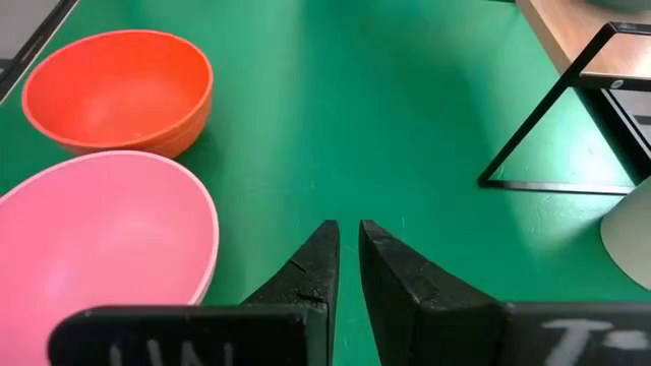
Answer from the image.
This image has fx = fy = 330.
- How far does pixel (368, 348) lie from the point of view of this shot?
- About 25.3 centimeters
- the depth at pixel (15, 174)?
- About 30.9 centimeters
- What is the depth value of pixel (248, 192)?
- About 32.1 centimeters
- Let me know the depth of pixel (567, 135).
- About 40.5 centimeters
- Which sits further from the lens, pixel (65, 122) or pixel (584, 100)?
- Pixel (584, 100)
